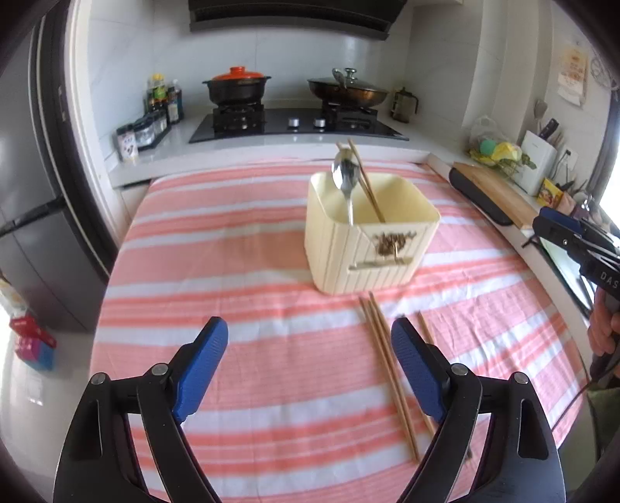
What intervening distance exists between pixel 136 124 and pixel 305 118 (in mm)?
613

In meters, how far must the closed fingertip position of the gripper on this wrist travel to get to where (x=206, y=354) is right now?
0.06

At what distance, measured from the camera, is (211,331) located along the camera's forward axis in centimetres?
9.7

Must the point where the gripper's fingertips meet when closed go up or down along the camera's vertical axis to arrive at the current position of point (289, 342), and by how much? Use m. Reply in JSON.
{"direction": "down", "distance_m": 0.071}

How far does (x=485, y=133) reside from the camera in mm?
671

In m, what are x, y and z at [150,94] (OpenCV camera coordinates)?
(-0.640, -0.660, 0.646)

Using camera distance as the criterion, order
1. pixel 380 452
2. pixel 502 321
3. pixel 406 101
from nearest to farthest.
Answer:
pixel 380 452 → pixel 502 321 → pixel 406 101

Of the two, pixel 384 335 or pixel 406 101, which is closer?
pixel 384 335

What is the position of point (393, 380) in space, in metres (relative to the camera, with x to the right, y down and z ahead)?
(0.104, 0.151, 0.247)

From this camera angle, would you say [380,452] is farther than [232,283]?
No

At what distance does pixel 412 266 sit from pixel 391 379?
0.16 meters

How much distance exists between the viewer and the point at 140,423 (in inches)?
6.83

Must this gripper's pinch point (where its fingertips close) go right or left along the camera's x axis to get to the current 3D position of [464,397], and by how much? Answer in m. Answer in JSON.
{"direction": "right", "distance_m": 0.052}

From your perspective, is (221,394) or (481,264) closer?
(221,394)

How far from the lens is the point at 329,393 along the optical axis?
237 millimetres

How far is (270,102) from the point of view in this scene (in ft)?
3.17

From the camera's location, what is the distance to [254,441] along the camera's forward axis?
0.19 meters

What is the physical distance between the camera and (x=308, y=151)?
24.41 inches

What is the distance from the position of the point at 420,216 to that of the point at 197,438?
1.320 ft

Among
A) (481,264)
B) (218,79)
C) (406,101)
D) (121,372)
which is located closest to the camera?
(121,372)

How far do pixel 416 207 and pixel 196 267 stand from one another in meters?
0.35

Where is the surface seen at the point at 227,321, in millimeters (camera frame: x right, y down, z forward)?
(-104, 85, 290)

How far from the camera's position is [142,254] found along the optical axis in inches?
13.83

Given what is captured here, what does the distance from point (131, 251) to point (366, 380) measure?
43.5 cm

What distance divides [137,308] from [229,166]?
44.3 centimetres

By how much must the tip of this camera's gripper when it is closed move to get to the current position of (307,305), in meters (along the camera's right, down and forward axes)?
(0.000, 0.032, 0.189)

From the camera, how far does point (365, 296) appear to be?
33.4 centimetres
